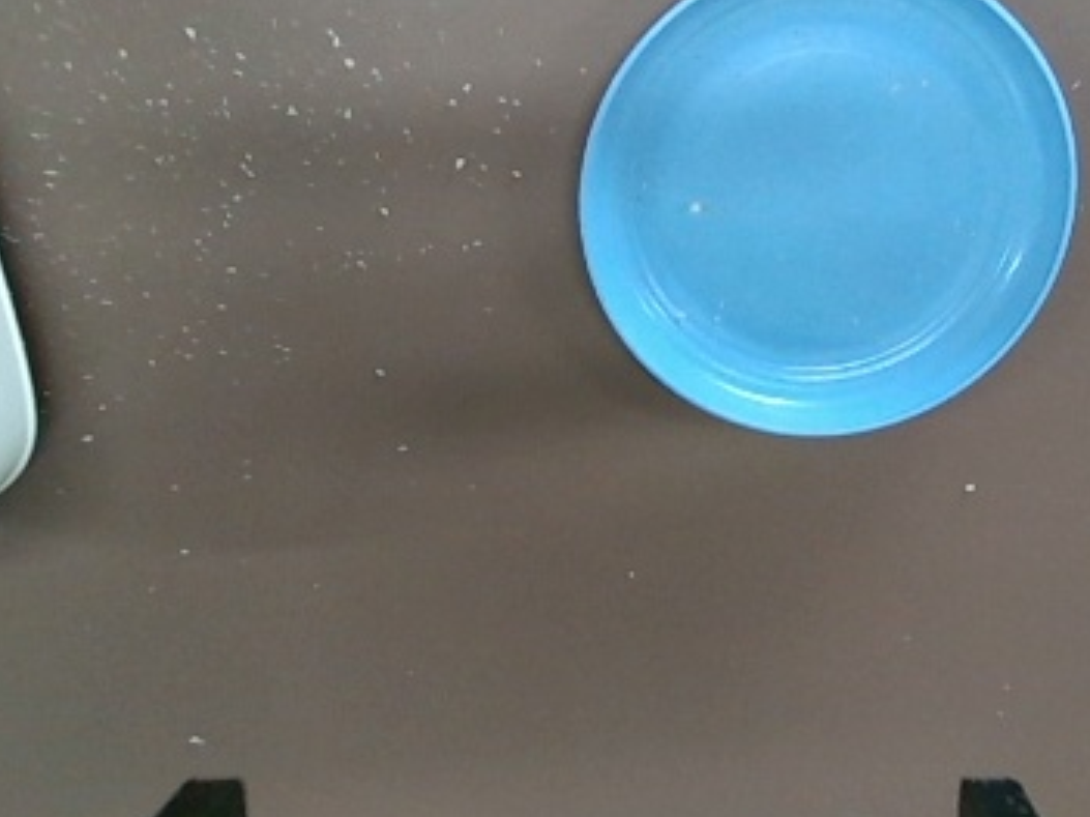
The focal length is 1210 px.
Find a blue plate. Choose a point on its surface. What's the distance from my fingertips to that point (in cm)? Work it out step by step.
Where the fingertips would meet: pixel (609, 803), depth ≈ 16.4 cm
Blue plate: pixel (830, 187), depth ≈ 49.3 cm
Forward = object depth − fingertip depth = 49.3 − 16.4 = 32.9 cm
Right of the fingertips ≈ 7.0 cm
Down from the fingertips ≈ -12.8 cm
Total distance = √(forward² + right² + down²) = √(32.9² + 7.0² + (-12.8)²) = 36.0 cm
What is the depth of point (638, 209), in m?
0.487
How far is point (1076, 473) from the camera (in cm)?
55.8
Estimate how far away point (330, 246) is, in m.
0.490
